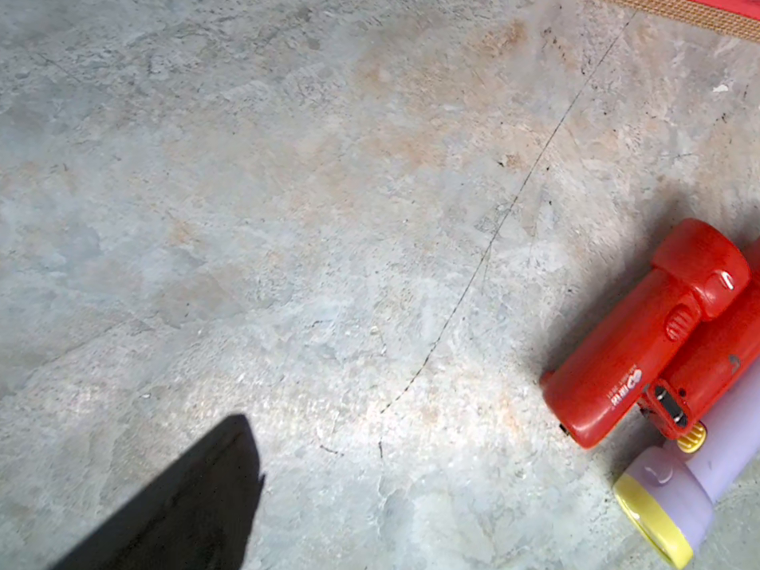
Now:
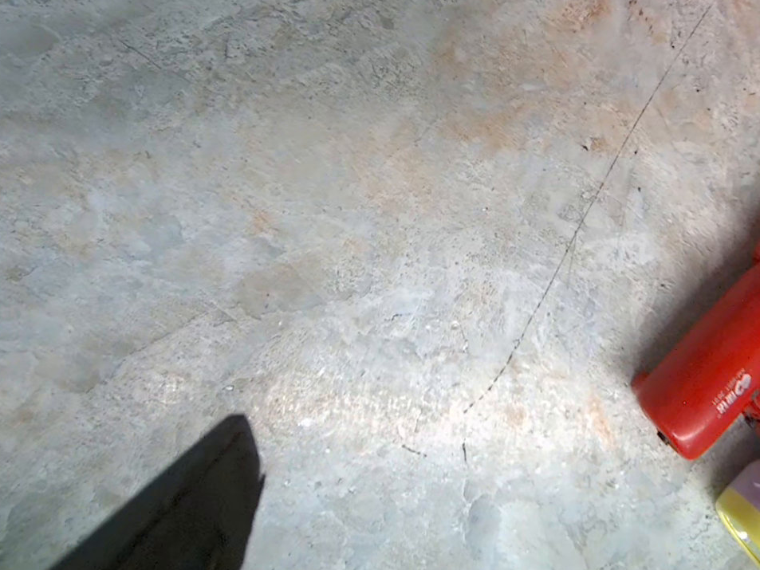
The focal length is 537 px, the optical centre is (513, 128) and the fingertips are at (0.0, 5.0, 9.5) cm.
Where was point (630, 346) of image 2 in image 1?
[539, 347]
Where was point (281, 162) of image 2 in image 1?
[204, 175]
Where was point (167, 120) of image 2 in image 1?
[87, 133]
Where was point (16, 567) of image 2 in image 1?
out of view
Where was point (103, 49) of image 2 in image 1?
[19, 61]
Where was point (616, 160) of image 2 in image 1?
[529, 176]
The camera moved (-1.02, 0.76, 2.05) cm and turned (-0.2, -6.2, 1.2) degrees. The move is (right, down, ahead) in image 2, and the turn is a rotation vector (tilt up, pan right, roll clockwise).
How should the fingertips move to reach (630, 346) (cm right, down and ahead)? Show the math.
Same point in image 1: (539, 347)
Lens distortion: small
Without the rotation = (539, 347) rotated by (0.2, 6.2, -1.2) degrees = (602, 346)
Parallax in x = 602 − 630 = -28 px
Pixels from centre = 602 − 513 = 89 px
Depth = (focal length × move right − pixels from centre × move ahead) / parallax = (537 × (-1.02) − 89 × 2.05) / (-28) = (-547.74 − 182.45) / (-28) = -730.19 / (-28) = 26.1 cm
Right of the camera ≈ 5.7 cm
Down from the camera ≈ 9.9 cm
Offset = (right, down, depth) − fingertips = (5.7, 9.9, 26.1) − (0.0, 5.0, 9.5) = (5.7, 4.9, 16.6) cm
Between the fingers? no
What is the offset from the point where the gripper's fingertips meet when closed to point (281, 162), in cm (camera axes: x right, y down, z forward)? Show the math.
Same point in image 1: (204, 175)
Lens distortion: small
Without the rotation = (204, 175) rotated by (0.2, 6.2, -1.2) degrees = (278, 176)
Parallax in y = 176 − 162 = 14 px
Pixels from centre = 176 − 128 = 48 px
Depth = (focal length × move down − pixels from centre × move ahead) / parallax = (537 × 0.76 − 48 × 2.05) / 14 = (408.12 − 98.4) / 14 = 309.72 / 14 = 22.1 cm
Right of the camera = (x − centre x) × depth / focal length = (281 − 513) × 22.1 / 537 = -9.5 cm
Down from the camera = (y − centre y) × depth / focal length = (162 − 128) × 22.1 / 537 = 1.4 cm
Offset = (right, down, depth) − fingertips = (-9.5, 1.4, 22.1) − (0.0, 5.0, 9.5) = (-9.5, -3.6, 12.6) cm
Between the fingers? no
